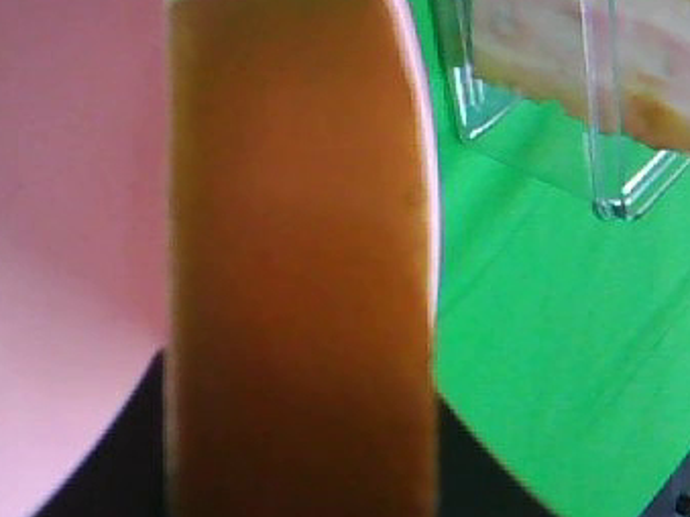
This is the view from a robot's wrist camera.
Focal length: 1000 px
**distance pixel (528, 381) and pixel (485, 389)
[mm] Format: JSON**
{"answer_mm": 26}

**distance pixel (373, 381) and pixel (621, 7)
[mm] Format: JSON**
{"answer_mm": 157}

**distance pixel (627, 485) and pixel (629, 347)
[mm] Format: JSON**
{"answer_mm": 71}

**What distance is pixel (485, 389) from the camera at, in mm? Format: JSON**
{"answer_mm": 322}

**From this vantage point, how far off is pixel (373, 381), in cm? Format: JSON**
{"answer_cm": 7.5}

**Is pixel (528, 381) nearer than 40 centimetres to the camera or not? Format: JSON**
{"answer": true}

